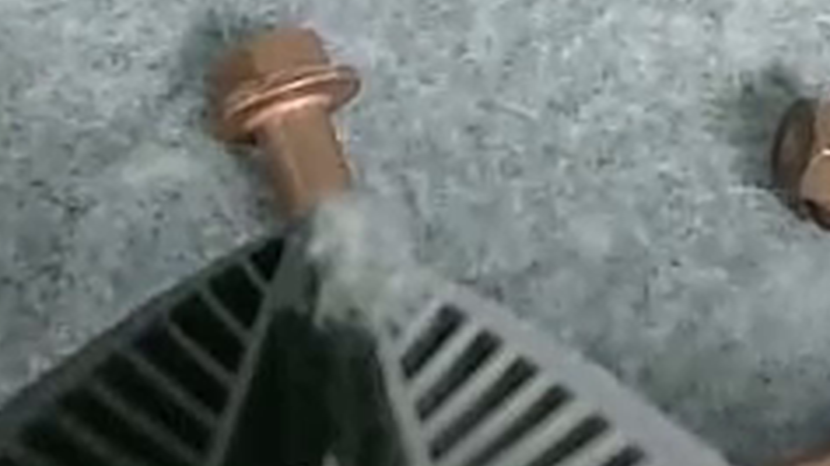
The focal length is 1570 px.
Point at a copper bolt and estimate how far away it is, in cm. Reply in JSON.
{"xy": [285, 92], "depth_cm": 19.6}
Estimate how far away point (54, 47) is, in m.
0.206
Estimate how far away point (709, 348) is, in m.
0.203
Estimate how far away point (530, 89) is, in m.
0.215
